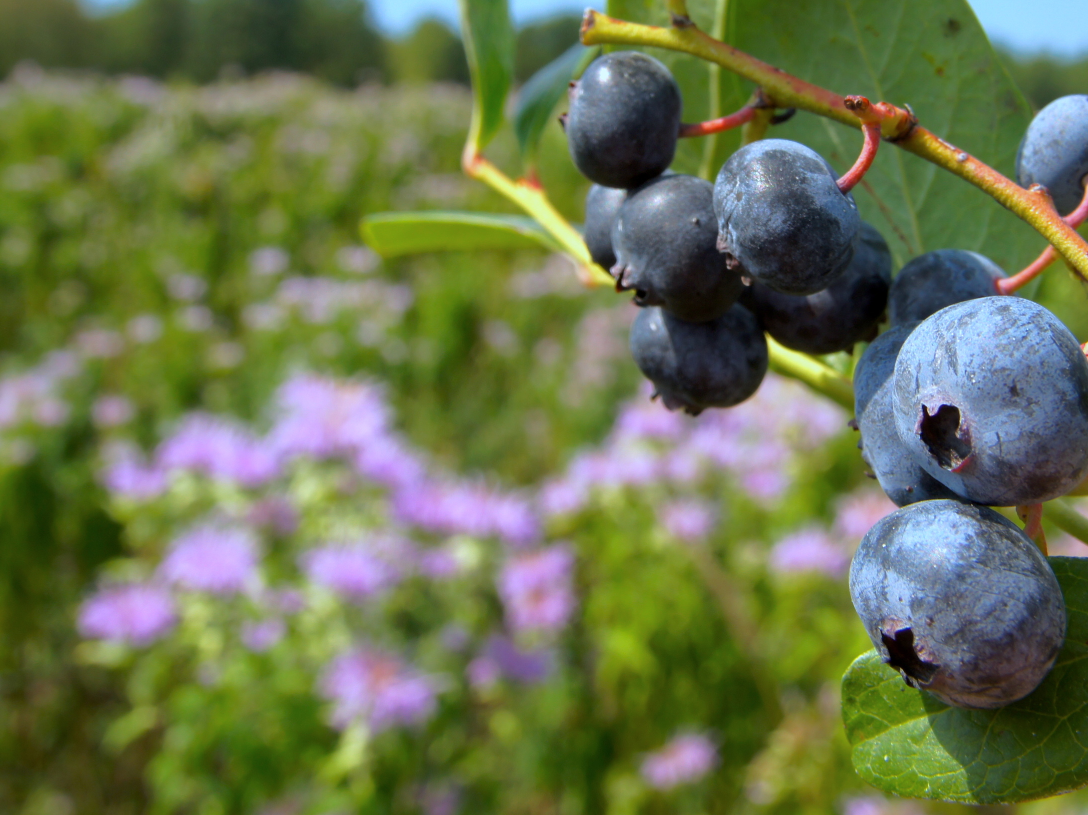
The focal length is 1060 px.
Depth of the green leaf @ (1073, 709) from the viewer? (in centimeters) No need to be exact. 7 cm
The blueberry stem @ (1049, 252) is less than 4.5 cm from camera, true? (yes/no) no
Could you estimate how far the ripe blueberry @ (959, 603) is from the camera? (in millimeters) 63 mm
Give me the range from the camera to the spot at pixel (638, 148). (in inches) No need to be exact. 3 in
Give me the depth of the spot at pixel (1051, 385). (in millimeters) 63 mm
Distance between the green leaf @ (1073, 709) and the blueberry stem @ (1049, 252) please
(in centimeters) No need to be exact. 3 cm
